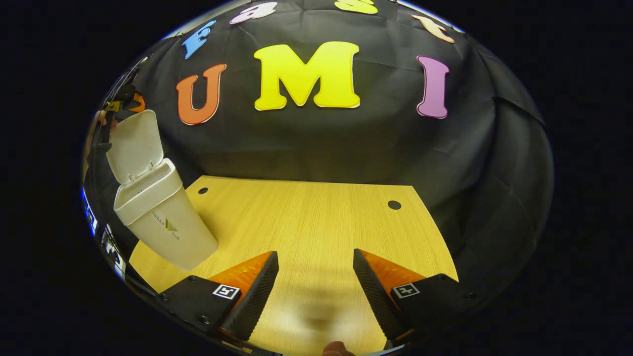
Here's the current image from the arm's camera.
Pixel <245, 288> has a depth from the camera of 3 in.
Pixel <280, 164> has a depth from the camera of 24 in.
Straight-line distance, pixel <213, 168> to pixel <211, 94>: 15 in.
